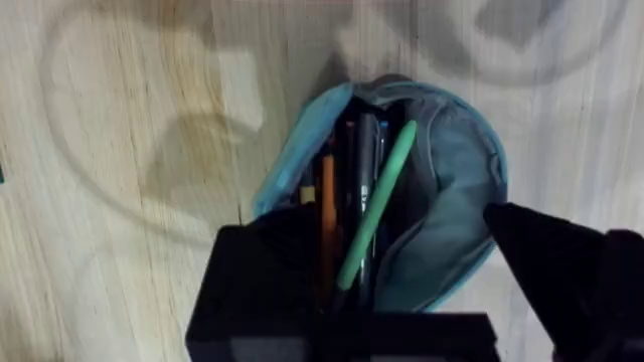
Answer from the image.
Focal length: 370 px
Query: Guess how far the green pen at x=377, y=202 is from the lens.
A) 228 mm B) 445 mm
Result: A)
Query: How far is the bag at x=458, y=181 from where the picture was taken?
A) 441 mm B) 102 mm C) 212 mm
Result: C)
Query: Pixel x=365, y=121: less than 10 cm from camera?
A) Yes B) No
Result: B)
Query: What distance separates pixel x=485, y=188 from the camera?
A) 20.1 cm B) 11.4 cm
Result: A)
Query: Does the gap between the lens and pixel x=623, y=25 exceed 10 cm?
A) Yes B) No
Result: A)
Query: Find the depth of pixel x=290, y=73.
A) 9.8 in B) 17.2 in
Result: A)
